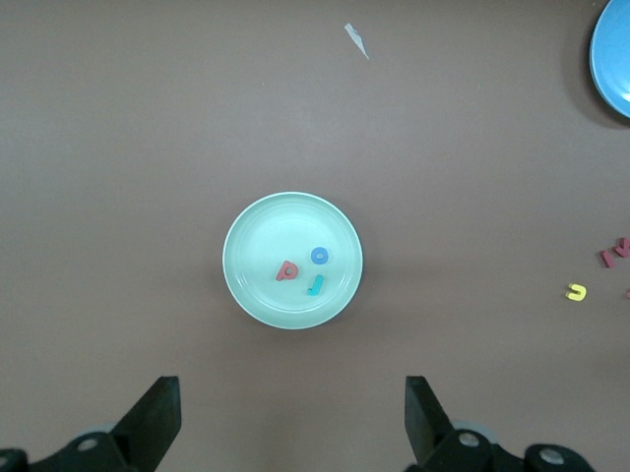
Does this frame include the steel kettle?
no
Where in the image do you see a green plate, and how far from the camera (in centimeters)?
(285, 231), 55 centimeters
